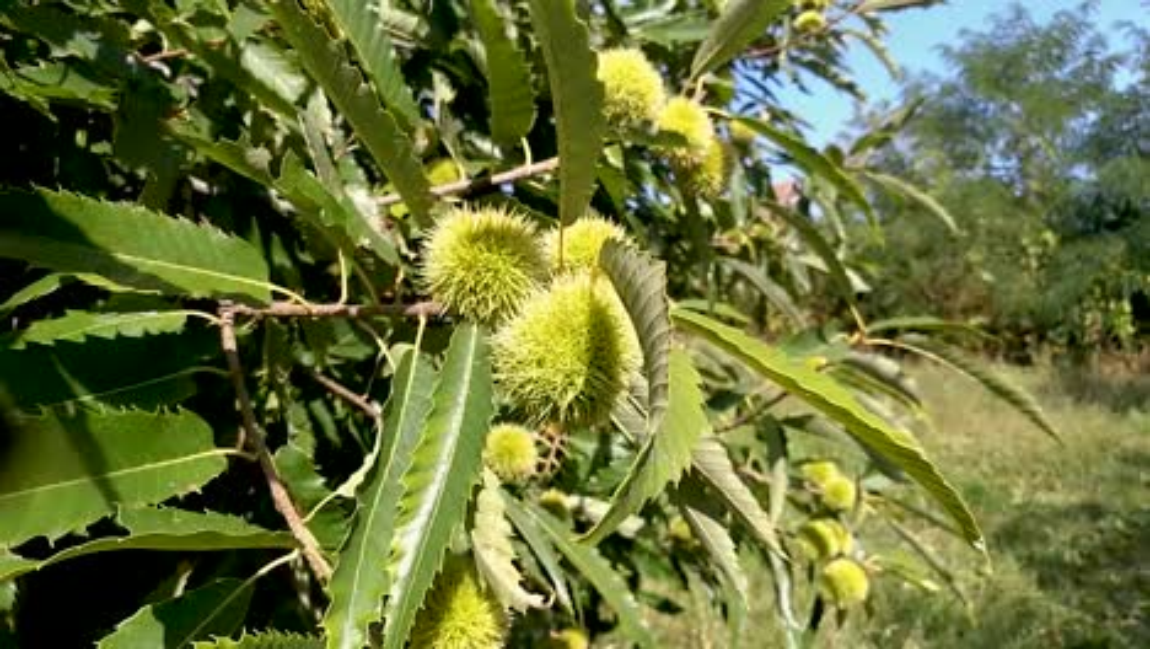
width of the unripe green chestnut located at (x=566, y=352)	2.5in.
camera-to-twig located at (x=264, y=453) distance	29.2in.
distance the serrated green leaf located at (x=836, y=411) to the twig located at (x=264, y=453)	9.9in.
